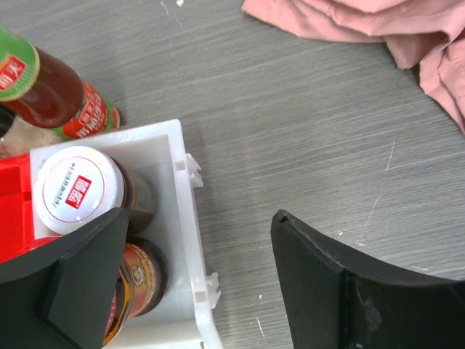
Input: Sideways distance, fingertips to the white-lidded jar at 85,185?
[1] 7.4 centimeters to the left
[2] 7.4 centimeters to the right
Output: [1]
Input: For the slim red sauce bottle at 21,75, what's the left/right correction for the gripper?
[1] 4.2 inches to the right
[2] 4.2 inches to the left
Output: [2]
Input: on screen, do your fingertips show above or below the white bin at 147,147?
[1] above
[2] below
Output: [2]
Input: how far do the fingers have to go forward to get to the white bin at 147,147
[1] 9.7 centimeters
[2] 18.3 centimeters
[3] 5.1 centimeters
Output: [1]
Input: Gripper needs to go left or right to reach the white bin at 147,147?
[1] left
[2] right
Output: [1]
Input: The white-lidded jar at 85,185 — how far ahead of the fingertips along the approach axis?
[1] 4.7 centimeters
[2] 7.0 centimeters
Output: [1]
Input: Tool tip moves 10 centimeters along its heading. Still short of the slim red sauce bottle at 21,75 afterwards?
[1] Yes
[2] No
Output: [2]
